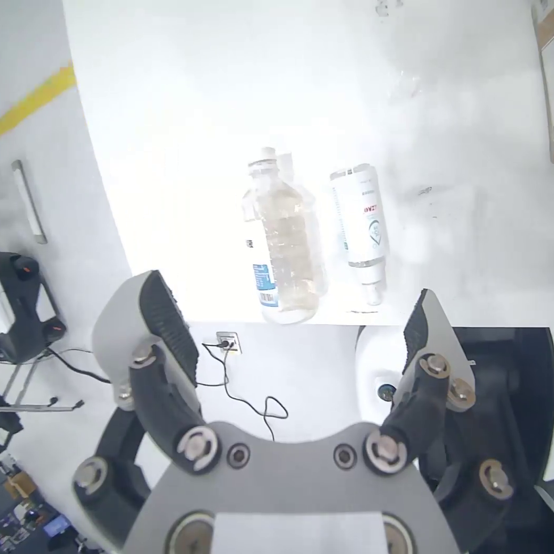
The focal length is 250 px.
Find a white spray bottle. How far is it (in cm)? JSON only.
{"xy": [362, 220], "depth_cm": 23.5}
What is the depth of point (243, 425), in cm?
136.0
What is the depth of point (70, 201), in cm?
123.5
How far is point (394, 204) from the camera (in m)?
0.26
